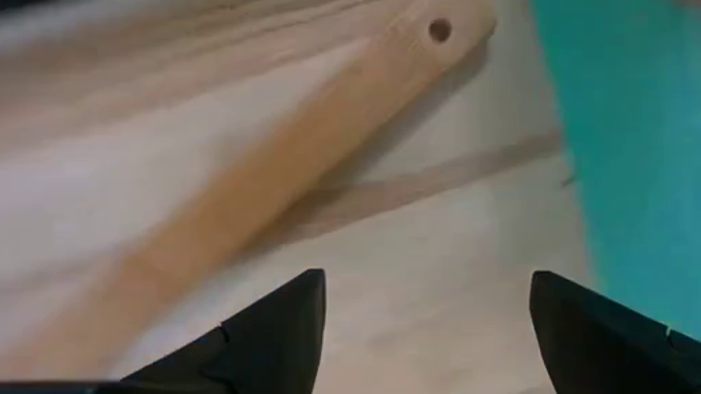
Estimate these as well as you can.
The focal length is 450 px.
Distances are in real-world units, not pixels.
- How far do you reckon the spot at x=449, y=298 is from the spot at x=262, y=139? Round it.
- Estimated: 4 inches.
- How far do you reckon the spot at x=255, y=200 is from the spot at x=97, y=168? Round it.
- Estimated: 2 inches.
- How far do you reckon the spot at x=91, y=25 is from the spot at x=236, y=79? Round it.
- Estimated: 2 inches.
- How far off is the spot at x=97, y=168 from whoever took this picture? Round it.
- Its depth is about 6 inches.
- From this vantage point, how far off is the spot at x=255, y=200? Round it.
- Estimated at 6 inches.
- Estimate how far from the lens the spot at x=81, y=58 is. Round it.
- Estimated at 6 inches.
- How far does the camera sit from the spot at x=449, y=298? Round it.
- The spot at x=449, y=298 sits about 7 inches away.
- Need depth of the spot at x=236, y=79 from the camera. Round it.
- That's 6 inches.
